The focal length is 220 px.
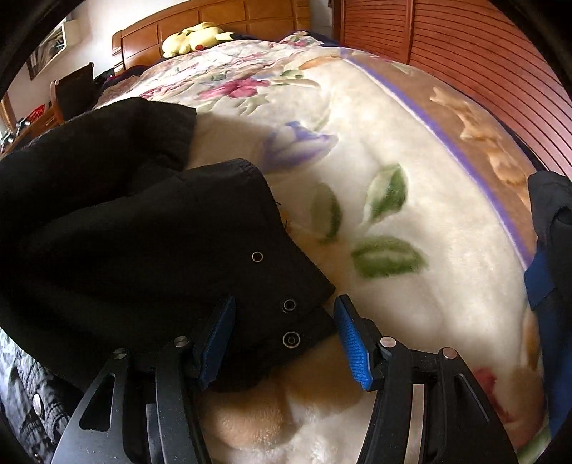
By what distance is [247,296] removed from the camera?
0.12 metres

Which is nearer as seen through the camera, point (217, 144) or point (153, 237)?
point (153, 237)

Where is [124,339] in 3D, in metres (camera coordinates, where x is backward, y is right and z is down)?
(-0.091, -0.085, 0.046)

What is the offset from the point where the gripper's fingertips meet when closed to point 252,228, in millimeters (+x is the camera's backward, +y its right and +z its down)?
(-3, -19, -52)

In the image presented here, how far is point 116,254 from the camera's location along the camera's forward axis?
104 mm

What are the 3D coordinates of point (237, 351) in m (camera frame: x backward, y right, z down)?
(-0.103, -0.023, 0.049)

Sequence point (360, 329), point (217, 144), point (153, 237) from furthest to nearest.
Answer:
point (217, 144)
point (153, 237)
point (360, 329)

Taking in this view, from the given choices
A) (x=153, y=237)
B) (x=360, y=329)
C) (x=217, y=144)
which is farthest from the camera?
(x=217, y=144)

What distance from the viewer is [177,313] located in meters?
0.11

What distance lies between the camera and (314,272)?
4.90 inches

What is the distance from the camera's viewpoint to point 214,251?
0.409 feet

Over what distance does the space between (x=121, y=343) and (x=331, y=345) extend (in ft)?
0.38

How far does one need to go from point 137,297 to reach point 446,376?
14.6 centimetres

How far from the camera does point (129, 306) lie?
3.94 inches

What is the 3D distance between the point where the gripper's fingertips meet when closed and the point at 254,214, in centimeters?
6.4

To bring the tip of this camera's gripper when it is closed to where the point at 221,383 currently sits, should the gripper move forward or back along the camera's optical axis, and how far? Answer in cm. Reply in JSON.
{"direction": "back", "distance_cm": 3.1}

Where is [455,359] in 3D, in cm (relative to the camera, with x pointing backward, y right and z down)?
(-5.7, 6.3, 3.9)

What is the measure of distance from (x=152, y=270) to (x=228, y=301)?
0.164 feet

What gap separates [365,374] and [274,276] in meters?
0.07

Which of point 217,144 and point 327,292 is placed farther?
point 217,144

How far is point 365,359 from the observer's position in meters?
0.07

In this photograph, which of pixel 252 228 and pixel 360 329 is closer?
pixel 360 329

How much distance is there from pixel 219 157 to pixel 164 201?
93mm

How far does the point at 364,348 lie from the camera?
2.82 inches

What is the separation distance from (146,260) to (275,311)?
3.10 inches

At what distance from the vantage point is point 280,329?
10.9cm

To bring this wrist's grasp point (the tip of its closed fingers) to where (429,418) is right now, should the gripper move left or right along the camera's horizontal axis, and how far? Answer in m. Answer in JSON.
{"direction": "right", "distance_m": 0.046}
